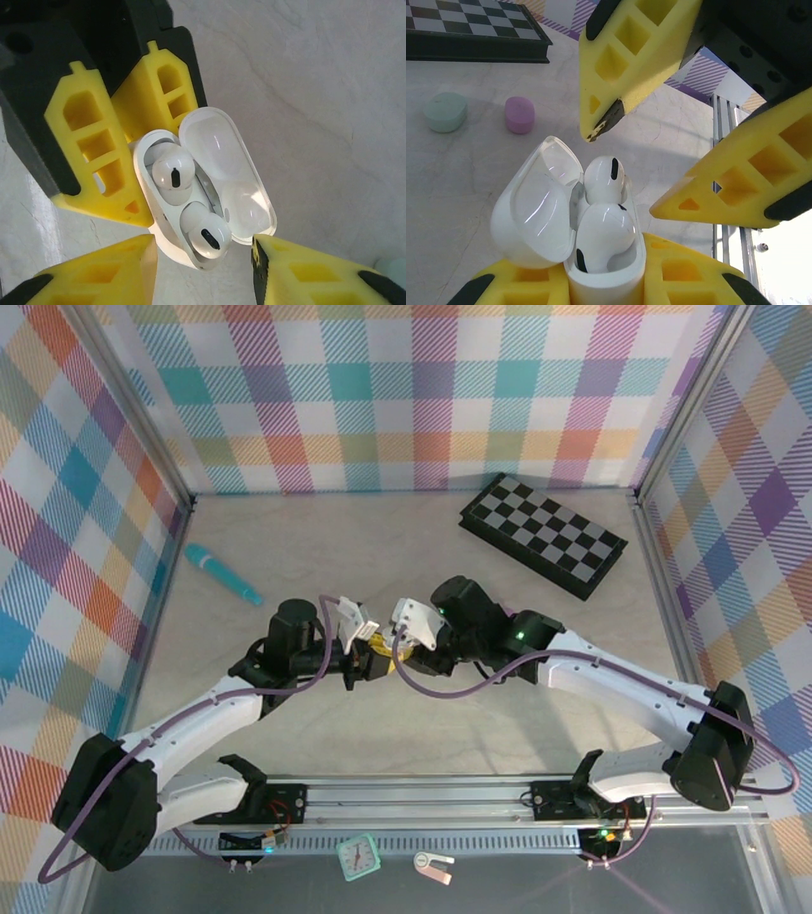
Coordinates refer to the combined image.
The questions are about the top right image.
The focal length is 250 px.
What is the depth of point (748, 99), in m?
0.668
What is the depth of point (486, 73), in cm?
42.5
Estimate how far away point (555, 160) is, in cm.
9.1
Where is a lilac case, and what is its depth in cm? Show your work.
Pixel: (520, 114)
Edges: (505, 115), (534, 115)
Size in pixels = 534 − 505 = 29 px
True size ≈ 3.9 cm
Depth = focal length × true size ÷ size in pixels = 250 × 3.9 ÷ 29 = 33.6 cm
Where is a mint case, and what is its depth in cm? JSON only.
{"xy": [445, 111], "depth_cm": 30.7}
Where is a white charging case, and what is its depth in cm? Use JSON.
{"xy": [603, 279], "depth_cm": 5.5}
